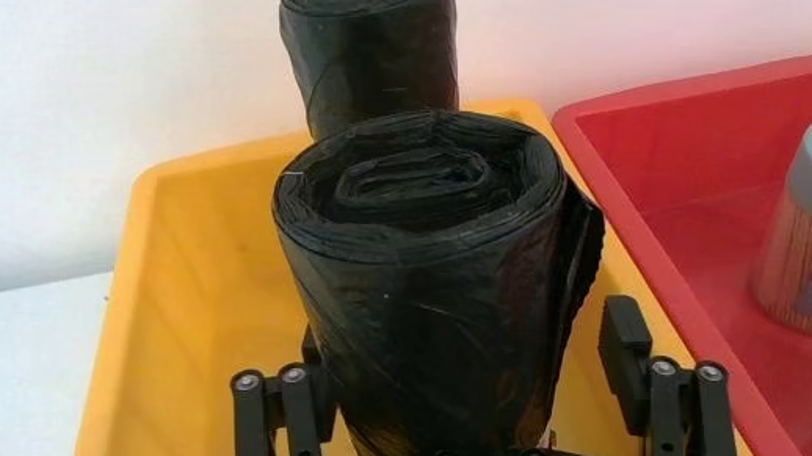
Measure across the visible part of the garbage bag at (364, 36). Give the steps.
Actual span: about 4.7 cm
Opposite edges: (288, 53), (455, 17)
Apparent span = sqrt((455 - 288)^2 + (53 - 17)^2) = 171 px
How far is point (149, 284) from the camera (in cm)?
23.5
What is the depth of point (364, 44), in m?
0.156
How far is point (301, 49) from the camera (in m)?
0.163
